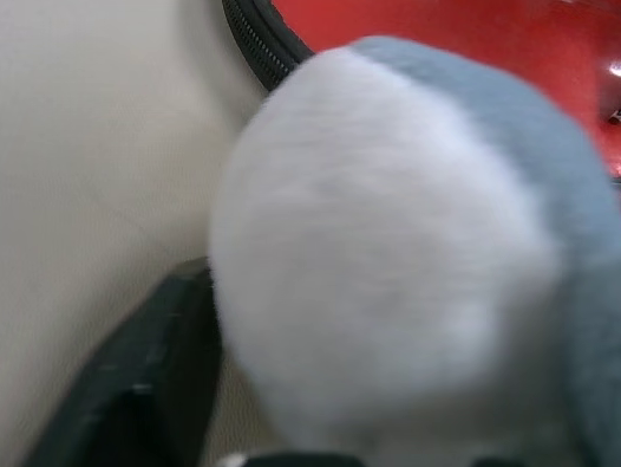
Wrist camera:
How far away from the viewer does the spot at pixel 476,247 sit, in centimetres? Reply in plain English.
The camera sees the spot at pixel 476,247 at a depth of 6 cm.
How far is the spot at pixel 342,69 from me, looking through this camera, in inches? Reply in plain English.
From where the picture was taken, the spot at pixel 342,69 is about 3 in away.
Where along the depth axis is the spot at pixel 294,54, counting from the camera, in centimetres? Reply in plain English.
In camera coordinates, the spot at pixel 294,54 has a depth of 13 cm.
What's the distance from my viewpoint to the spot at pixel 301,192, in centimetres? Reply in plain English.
The camera is separated from the spot at pixel 301,192 by 7 cm.
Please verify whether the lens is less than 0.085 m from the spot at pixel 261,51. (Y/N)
N.
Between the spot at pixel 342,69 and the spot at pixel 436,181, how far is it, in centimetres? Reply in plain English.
The spot at pixel 342,69 lies at a distance from the spot at pixel 436,181 of about 3 cm.
